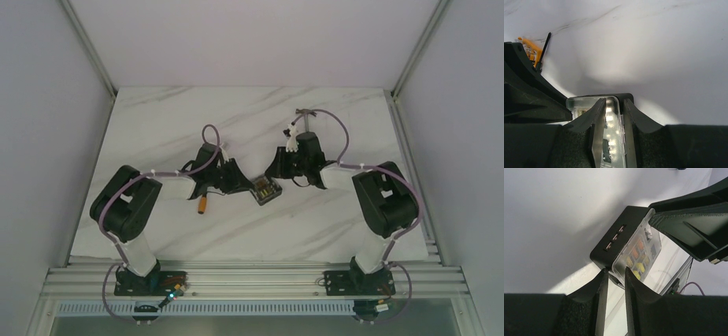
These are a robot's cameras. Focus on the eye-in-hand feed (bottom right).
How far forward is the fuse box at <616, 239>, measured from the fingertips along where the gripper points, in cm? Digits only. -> 2.7
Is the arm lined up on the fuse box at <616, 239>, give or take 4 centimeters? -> yes
